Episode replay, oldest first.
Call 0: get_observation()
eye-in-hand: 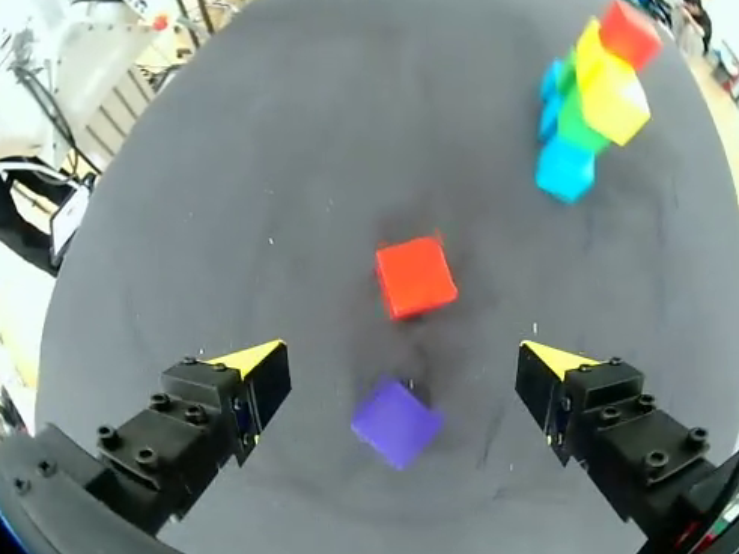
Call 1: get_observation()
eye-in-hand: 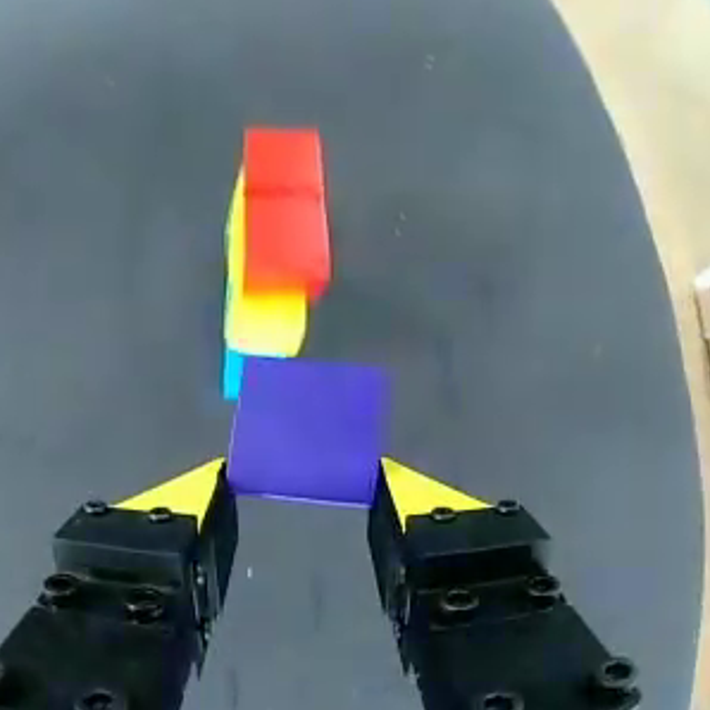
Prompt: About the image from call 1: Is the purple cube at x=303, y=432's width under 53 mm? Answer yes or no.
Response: Yes.

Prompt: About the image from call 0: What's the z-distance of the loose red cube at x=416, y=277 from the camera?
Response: 146 mm.

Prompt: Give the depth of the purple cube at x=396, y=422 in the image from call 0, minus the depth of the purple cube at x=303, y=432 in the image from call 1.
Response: 24 mm.

